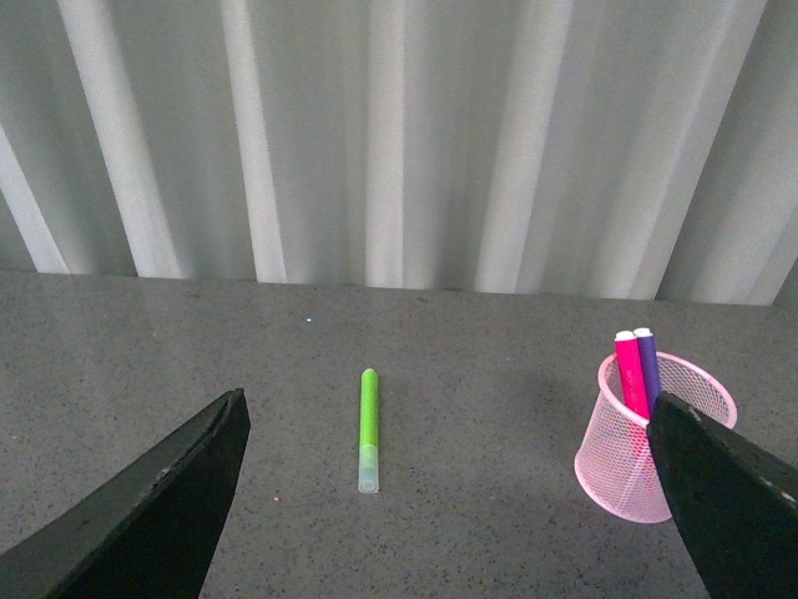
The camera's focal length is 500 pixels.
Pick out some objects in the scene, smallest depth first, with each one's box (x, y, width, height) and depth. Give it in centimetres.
purple marker: [633, 328, 29, 86], 34.5 cm
pink marker: [615, 331, 35, 88], 34.9 cm
pink mesh pen holder: [575, 352, 162, 171], 36.0 cm
green marker: [358, 368, 21, 125], 38.7 cm

